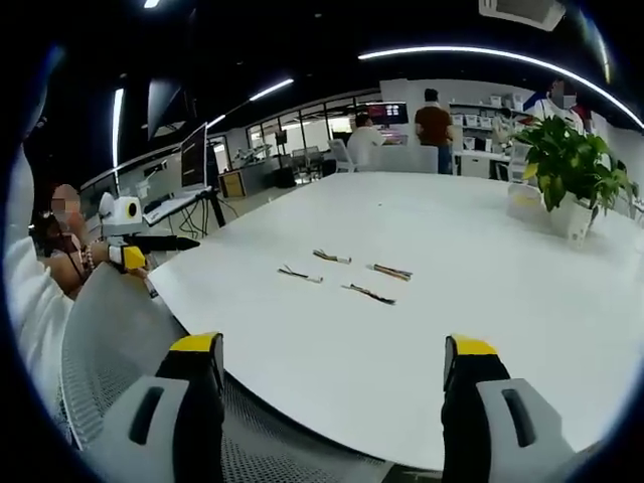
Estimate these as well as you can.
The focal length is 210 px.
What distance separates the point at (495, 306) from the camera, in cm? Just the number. 22.1
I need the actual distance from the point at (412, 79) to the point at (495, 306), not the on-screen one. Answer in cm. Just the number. 580.9
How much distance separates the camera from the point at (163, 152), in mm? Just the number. 4228
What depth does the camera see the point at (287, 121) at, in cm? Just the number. 539.2
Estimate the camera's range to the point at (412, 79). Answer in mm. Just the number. 3793
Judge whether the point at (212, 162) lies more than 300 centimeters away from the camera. Yes
